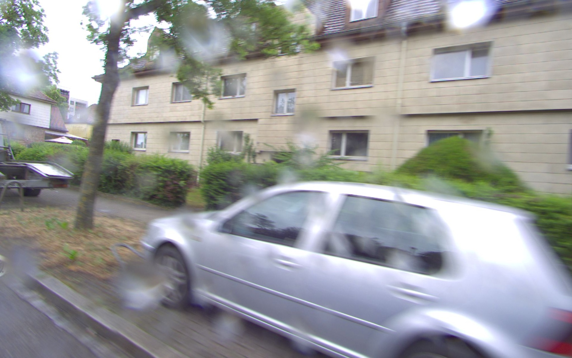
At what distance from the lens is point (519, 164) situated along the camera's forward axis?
874 centimetres

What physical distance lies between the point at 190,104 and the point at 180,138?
1980mm

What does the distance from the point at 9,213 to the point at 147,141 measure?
12.2 meters

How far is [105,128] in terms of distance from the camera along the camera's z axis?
538 centimetres

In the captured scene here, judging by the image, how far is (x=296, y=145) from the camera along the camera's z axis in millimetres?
10120

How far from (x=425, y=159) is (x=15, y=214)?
8.80 metres

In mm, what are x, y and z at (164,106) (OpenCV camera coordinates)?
(-6938, -4354, 16663)

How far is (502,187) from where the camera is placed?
16.3 feet

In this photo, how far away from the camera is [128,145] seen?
16.9 meters

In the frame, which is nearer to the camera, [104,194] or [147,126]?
[104,194]

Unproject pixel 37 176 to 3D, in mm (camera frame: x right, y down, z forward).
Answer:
(-6384, -260, 7525)

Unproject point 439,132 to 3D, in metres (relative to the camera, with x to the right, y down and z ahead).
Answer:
(5.21, -1.79, 10.06)

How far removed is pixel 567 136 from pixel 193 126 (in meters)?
14.9

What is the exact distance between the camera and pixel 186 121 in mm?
15829

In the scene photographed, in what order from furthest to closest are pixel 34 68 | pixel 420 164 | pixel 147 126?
pixel 147 126 → pixel 34 68 → pixel 420 164

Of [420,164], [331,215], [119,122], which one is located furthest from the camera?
[119,122]

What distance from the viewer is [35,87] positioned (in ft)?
47.6

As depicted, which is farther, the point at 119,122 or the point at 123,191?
the point at 119,122

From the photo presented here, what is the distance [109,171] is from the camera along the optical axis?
10.2m

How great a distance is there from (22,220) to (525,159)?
1329cm

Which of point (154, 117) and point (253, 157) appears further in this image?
point (154, 117)

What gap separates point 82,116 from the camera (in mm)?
61474

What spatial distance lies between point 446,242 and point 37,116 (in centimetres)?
4328
